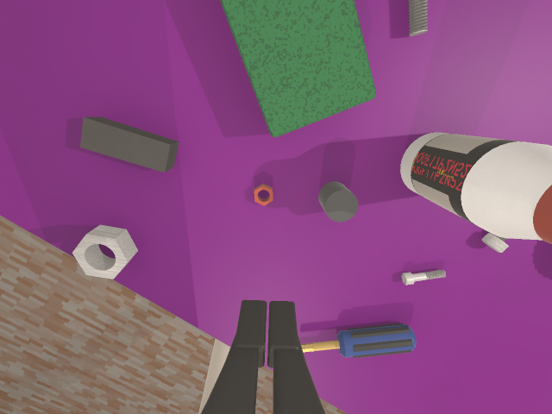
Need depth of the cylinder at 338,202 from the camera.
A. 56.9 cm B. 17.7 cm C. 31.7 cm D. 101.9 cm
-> B. 17.7 cm
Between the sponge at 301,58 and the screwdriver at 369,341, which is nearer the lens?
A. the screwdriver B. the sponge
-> B. the sponge
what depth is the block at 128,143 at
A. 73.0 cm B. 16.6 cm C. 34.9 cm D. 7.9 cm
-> B. 16.6 cm
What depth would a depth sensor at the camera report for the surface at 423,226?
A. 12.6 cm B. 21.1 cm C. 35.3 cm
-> B. 21.1 cm
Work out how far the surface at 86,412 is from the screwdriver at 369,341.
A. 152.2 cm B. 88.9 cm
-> A. 152.2 cm
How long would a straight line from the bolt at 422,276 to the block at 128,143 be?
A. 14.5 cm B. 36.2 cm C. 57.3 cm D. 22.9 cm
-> D. 22.9 cm
